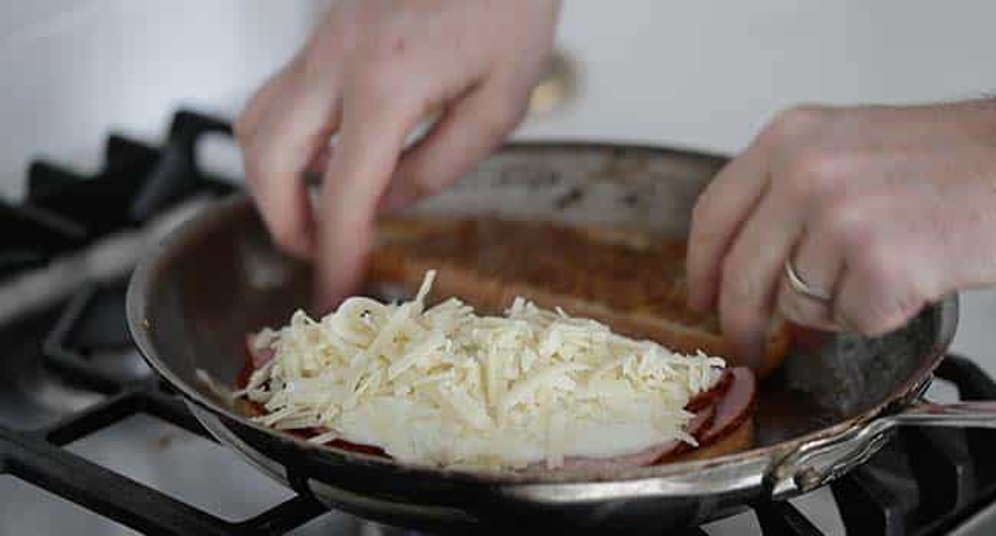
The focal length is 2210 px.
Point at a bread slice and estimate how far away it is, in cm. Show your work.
Location: (558, 276)
Edges: (377, 236), (788, 331)
Size in the image = sqrt((788 - 377)^2 + (331 - 236)^2) = 422 px
Real size: about 16.6 cm
Depth = focal length * real size / size in the image = 2210 * 16.6 / 422 = 86.9 cm
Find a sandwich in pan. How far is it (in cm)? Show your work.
Location: (507, 357)
Edges: (250, 352), (774, 357)
Size in the image = sqrt((774 - 250)^2 + (357 - 352)^2) = 524 px
Real size: about 16.3 cm
Depth = focal length * real size / size in the image = 2210 * 16.3 / 524 = 68.7 cm
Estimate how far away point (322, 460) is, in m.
0.614
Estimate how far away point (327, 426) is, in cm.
66.9
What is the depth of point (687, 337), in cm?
80.9
